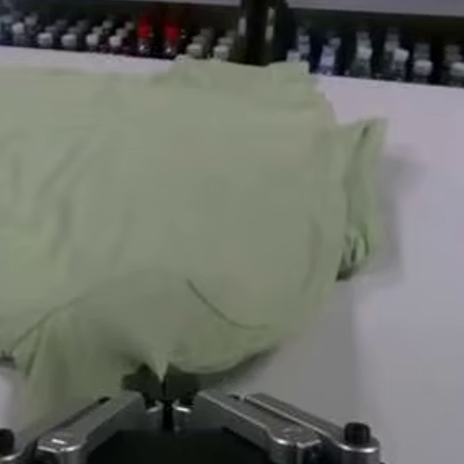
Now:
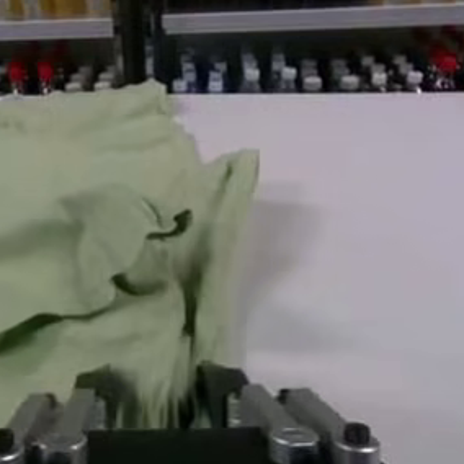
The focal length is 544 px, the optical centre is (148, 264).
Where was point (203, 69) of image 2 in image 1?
[317, 43]
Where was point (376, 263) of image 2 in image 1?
[437, 217]
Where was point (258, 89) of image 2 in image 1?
[369, 67]
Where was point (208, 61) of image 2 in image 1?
[323, 35]
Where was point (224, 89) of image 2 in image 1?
[335, 64]
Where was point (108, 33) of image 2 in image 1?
[234, 2]
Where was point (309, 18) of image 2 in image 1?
[429, 4]
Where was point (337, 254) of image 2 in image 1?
[409, 207]
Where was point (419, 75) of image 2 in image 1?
out of view
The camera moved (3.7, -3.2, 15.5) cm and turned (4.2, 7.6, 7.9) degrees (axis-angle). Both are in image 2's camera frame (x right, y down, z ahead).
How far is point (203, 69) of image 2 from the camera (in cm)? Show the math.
In image 1: (317, 43)
Lens distortion: small
Without the rotation = (317, 43) rotated by (-4.2, -7.6, -7.9) degrees = (210, 78)
Shift in y = 78 - 69 = 9 px, too small to triangulate
Estimated depth: about 133.5 cm
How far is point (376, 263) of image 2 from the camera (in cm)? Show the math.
In image 1: (437, 217)
Lens distortion: small
Without the rotation = (437, 217) rotated by (-4.2, -7.6, -7.9) degrees = (343, 226)
Shift in y = 226 - 263 = -37 px
Pixels from centre = 226 - 264 = -38 px
Depth = (focal length * move down - pixels from centre * move ahead) / shift = (544 * (-3.2) - (-38) * 15.5) / (-37) = (-1740.8 - (-589)) / (-37) = -1151.8 / (-37) = 31.1 cm
